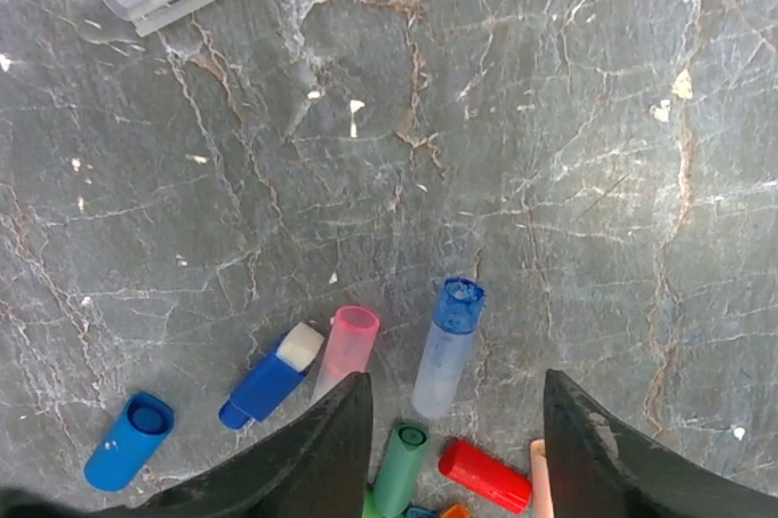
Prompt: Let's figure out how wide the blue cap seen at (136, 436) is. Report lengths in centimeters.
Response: approx. 1.4 cm

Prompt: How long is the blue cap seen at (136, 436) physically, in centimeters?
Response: approx. 3.4 cm

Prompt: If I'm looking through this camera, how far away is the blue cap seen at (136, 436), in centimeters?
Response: approx. 17.2 cm

